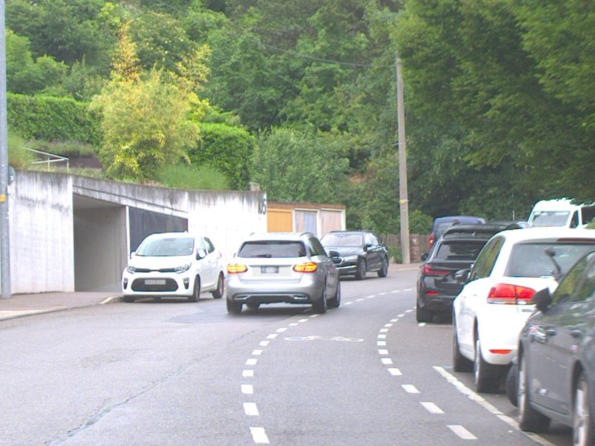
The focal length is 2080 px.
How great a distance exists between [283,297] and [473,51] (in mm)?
5736

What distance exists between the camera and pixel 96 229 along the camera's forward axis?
56.1 m

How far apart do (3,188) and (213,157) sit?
80.4ft

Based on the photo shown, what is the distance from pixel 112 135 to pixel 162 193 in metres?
12.8

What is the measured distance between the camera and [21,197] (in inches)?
1733

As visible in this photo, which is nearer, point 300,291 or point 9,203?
point 300,291

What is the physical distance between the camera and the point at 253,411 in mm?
16667

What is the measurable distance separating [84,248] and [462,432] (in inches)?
1378

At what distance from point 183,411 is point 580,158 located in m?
26.2

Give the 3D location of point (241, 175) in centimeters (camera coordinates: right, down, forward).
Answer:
(-181, -152, 6722)

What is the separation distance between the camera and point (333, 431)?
15463 millimetres

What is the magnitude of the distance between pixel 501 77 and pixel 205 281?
8.64 m

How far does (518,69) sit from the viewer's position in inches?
1365

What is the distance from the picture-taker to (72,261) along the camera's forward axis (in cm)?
4869

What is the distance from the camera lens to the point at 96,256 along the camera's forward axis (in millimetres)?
56042

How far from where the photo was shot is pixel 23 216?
144ft

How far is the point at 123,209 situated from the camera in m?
55.4

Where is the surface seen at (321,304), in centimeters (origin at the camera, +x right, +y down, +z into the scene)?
(43, 143, 3704)

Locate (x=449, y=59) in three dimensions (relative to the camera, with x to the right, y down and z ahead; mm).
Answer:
(3082, -3307, 42564)
